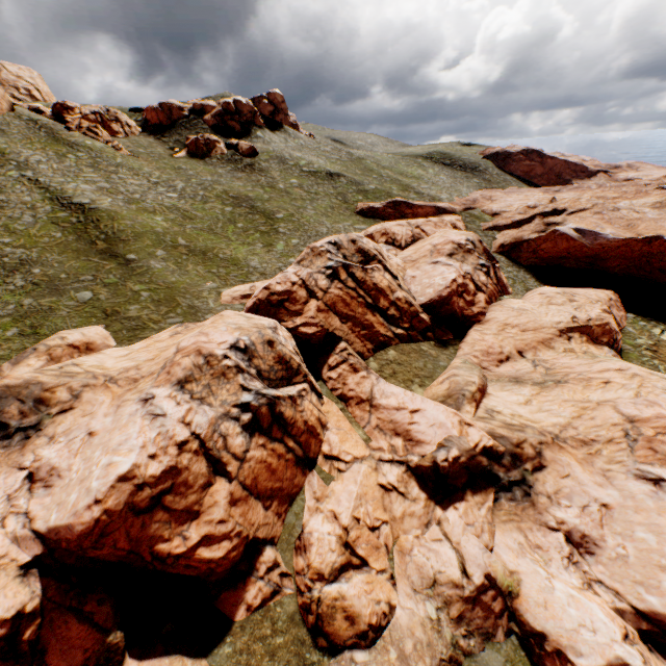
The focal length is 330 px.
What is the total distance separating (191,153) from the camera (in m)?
59.8

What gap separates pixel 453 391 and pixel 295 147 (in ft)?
214

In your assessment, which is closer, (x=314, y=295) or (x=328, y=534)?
(x=328, y=534)

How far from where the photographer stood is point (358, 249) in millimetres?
32719

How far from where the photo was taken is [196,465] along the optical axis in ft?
50.5

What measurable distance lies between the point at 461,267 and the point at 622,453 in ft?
70.6

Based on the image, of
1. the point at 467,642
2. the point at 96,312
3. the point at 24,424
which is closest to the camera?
the point at 467,642

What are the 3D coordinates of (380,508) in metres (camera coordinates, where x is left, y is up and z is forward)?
(-2.68, -9.94, 18.88)

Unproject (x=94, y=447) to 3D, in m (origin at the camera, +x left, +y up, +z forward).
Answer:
(11.55, -5.56, 16.11)

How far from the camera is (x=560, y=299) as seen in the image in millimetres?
35625

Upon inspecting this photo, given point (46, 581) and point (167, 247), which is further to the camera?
point (167, 247)

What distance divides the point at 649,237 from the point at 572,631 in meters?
46.1

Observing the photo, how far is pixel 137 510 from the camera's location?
13.4 metres

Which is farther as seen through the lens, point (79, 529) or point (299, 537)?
point (299, 537)

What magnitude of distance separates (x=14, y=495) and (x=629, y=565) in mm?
28935

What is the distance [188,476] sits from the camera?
49.5 ft

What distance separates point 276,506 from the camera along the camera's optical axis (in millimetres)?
17844

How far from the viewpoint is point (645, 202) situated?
57000 millimetres

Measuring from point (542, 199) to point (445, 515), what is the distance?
62684mm

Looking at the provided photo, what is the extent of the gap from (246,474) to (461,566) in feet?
38.2

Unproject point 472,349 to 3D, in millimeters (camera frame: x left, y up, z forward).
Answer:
(-12826, -1478, 30516)

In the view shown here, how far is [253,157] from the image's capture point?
60344 millimetres

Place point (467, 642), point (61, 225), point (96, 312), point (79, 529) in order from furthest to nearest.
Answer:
point (61, 225) > point (96, 312) > point (467, 642) > point (79, 529)
